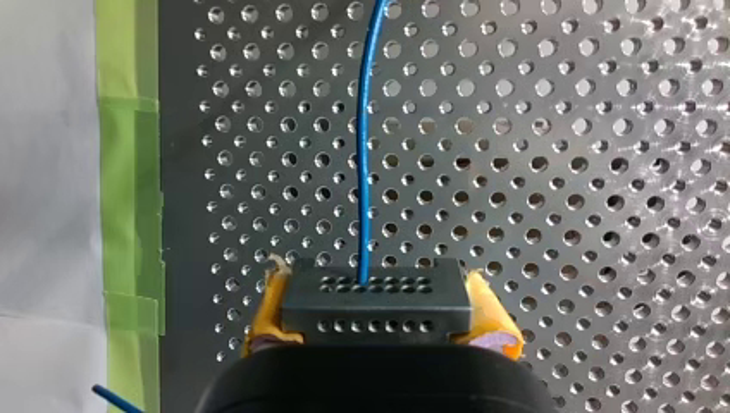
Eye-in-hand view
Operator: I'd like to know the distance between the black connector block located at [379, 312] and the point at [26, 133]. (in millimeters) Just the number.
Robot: 327
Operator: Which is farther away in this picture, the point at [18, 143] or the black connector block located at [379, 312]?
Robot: point at [18, 143]
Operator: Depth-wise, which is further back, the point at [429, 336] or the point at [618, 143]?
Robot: point at [618, 143]
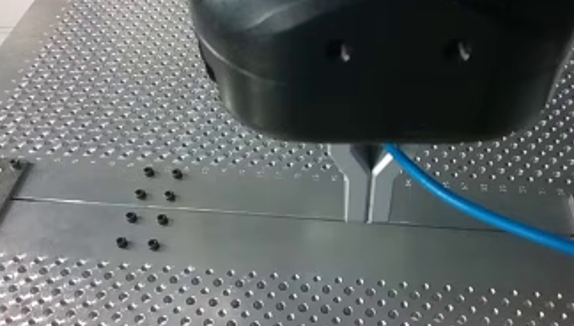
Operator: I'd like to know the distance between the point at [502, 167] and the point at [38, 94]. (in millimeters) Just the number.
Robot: 551
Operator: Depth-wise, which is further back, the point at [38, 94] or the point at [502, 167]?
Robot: point at [38, 94]
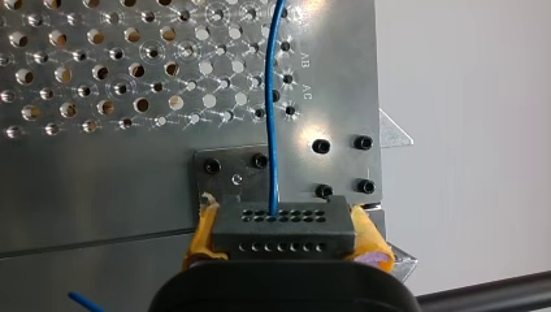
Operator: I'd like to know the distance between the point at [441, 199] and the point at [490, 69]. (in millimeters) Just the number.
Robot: 107
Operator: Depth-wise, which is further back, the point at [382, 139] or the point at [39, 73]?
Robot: point at [382, 139]
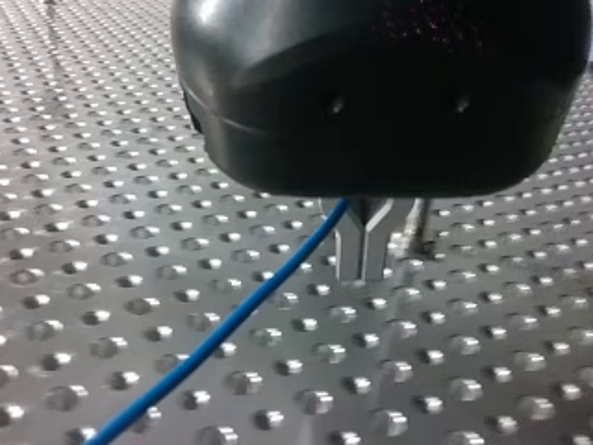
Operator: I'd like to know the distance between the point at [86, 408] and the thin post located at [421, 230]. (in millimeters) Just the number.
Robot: 141
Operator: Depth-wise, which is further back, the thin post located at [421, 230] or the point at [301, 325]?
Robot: thin post located at [421, 230]
